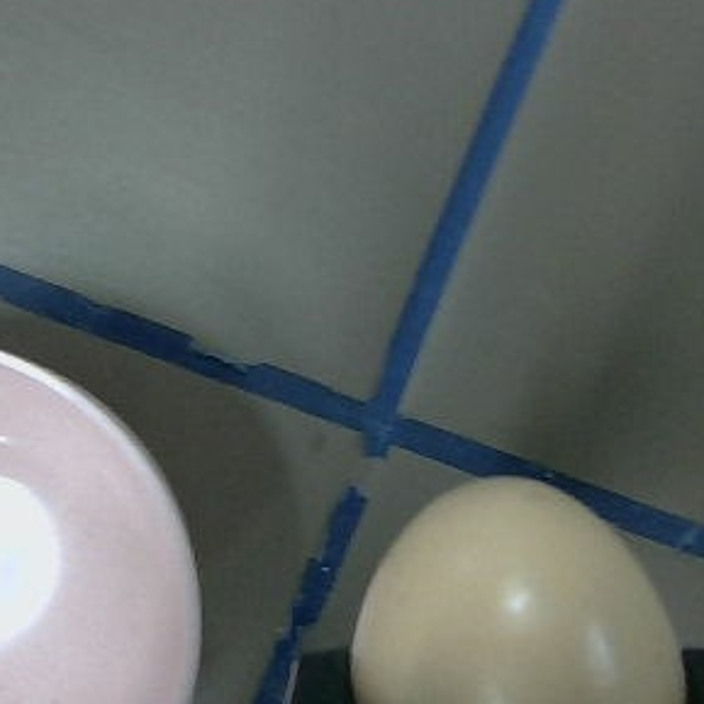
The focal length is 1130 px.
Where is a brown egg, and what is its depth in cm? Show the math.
Position in the image: (520, 680)
Opposite edges: (354, 688), (680, 688)
Size in the image = 680 - 354 = 326 px
True size ≈ 4.1 cm
Distance = focal length × true size / size in the image = 1130 × 4.1 / 326 = 14.2 cm
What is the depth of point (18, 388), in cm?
30.3
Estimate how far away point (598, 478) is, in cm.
35.3
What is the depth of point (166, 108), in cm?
34.0
